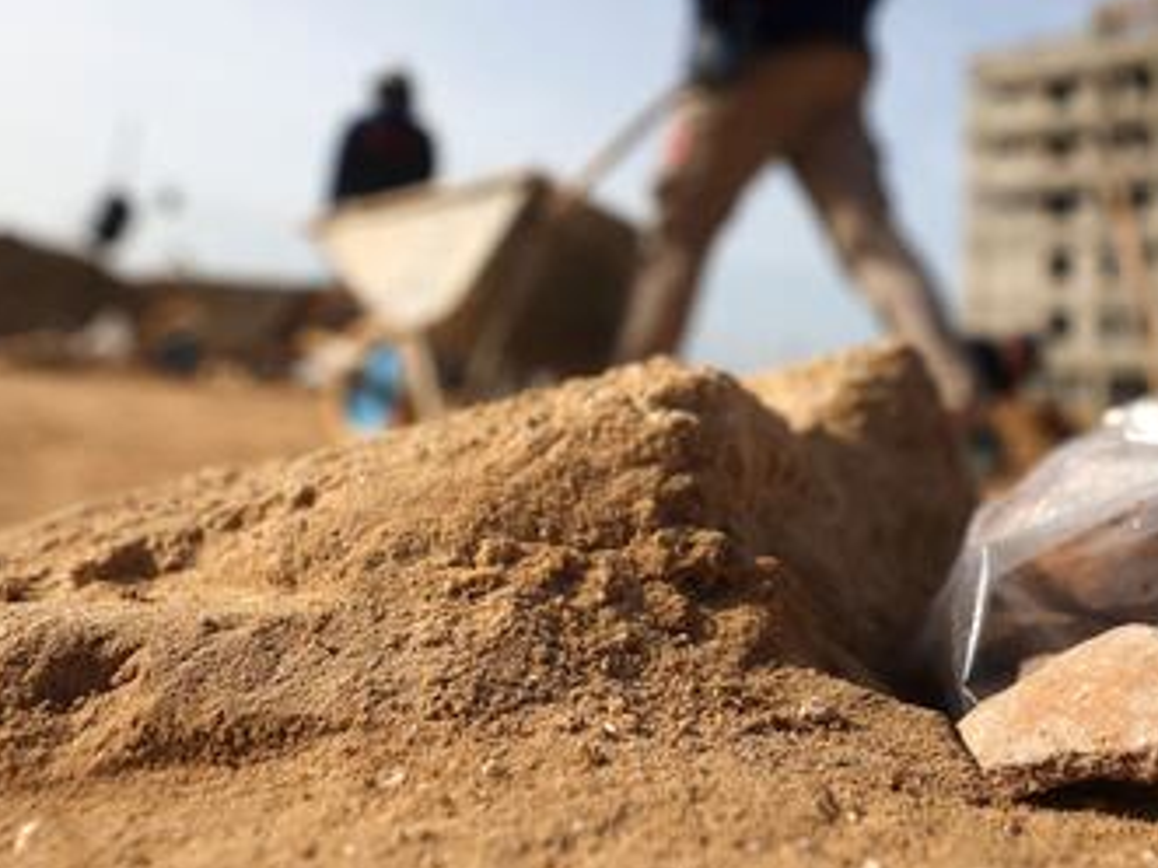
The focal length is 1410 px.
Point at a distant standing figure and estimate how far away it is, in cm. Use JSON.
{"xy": [774, 64], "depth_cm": 352.7}
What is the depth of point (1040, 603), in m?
1.834
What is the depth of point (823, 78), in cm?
356.8
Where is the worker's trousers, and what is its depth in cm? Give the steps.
Pixel: (830, 176)
Endpoints: (680, 110), (974, 383)
Apparent size = √((974 - 680)² + (383 - 110)²) = 401 px
True size ≈ 100.6 cm
Depth = focal length · true size / apparent size = 1410 · 100.6 / 401 = 353.7 cm
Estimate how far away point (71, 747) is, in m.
1.493
